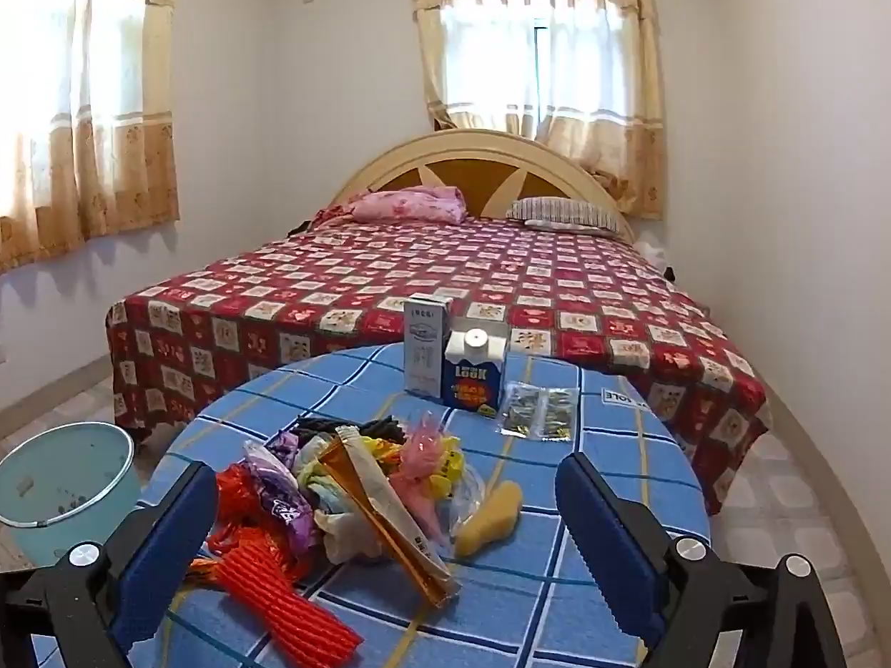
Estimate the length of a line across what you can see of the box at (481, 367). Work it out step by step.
Physical size ≈ 7.5 cm
Opposite edges: (443, 362), (504, 370)
Apparent size = √((504 - 443)² + (370 - 362)²) = 62 px
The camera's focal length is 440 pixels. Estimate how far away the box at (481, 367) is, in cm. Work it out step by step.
Depth = focal length · physical size / apparent size = 440 · 7.5 / 62 = 53.2 cm
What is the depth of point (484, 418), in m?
0.52
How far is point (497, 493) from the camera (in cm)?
35.7
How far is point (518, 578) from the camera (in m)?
0.29
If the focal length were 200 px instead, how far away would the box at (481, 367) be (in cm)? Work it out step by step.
Depth = focal length · physical size / apparent size = 200 · 7.5 / 62 = 24.2 cm
